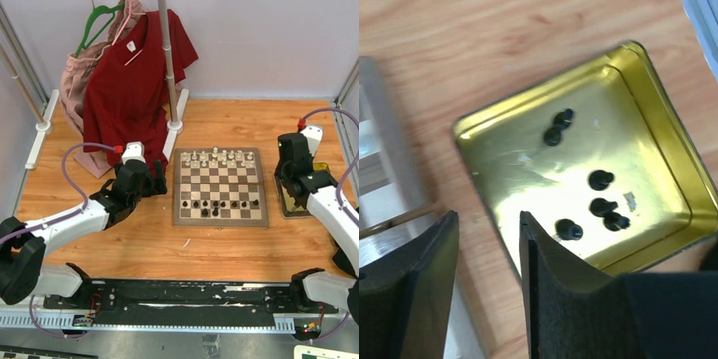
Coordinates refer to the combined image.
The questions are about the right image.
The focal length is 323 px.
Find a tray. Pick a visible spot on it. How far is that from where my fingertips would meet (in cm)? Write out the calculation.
Where the fingertips would meet: at (488, 220), depth ≈ 14.9 cm
Tray: at (517, 160), depth ≈ 29.9 cm
Forward = object depth - fingertip depth = 29.9 - 14.9 = 15.0 cm
Right of the fingertips ≈ 2.1 cm
Down from the fingertips ≈ -3.5 cm
Total distance = √(forward² + right² + down²) = √(15.0² + 2.1² + (-3.5)²) = 15.5 cm
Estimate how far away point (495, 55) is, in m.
0.309
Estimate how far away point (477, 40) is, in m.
0.310
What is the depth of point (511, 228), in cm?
29.5
